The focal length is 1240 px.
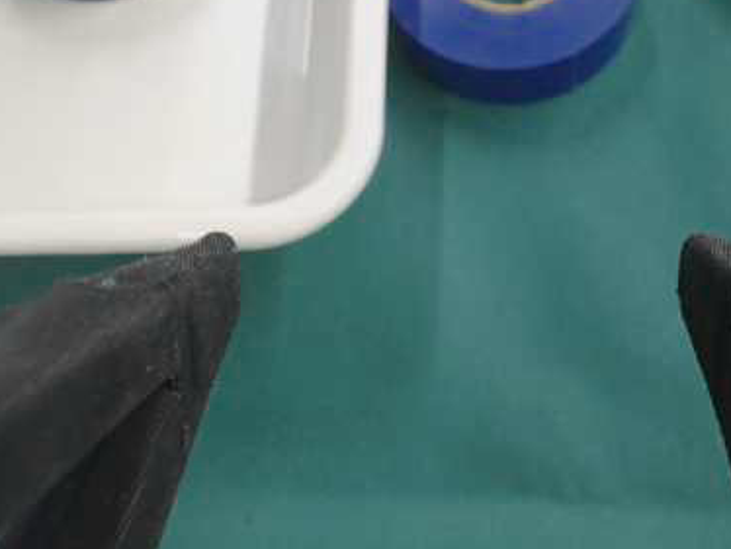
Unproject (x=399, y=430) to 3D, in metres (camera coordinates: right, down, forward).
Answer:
(0.009, 0.039, 0.316)

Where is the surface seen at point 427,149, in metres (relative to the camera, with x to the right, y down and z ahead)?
(0.017, -0.035, 0.348)

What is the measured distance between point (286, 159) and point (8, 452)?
256 mm

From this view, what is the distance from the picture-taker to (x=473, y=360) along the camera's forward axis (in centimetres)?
32.2

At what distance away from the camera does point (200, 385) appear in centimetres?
15.4

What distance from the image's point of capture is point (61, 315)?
0.410ft

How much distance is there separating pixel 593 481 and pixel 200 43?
171 mm

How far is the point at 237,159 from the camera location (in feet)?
1.16

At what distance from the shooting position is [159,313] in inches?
5.26

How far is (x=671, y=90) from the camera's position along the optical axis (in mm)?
348

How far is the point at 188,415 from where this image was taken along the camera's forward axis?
0.489 feet

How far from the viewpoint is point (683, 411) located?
310mm

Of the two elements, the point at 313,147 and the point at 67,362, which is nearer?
the point at 67,362

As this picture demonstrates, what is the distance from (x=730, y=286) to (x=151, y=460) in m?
0.07

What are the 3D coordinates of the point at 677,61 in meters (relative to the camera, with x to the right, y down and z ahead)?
(0.090, -0.061, 0.352)

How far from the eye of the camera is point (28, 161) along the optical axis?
35.9cm

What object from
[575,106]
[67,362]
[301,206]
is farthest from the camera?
[575,106]

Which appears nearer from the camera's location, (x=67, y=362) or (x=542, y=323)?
(x=67, y=362)

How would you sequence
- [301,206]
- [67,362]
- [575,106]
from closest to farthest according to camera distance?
[67,362] < [301,206] < [575,106]

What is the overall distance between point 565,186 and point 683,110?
0.04m

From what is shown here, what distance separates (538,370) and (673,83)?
95 mm

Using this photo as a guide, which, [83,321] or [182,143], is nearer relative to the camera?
[83,321]

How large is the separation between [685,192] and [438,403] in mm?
89
